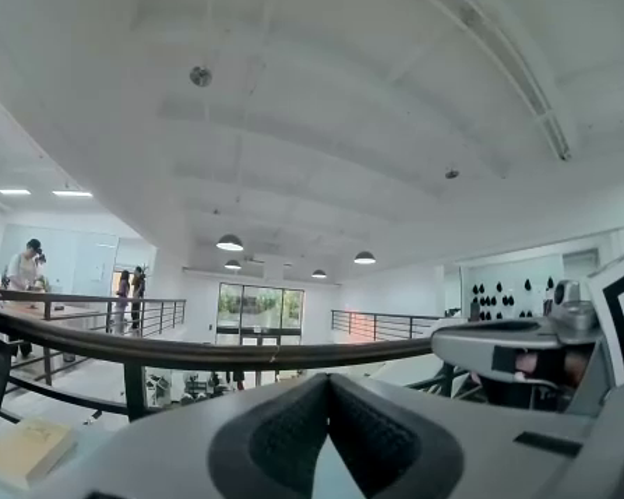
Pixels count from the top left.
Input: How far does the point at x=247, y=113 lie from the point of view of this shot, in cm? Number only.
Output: 272
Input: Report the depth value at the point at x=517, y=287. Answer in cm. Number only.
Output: 359
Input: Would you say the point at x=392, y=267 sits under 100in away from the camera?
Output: no
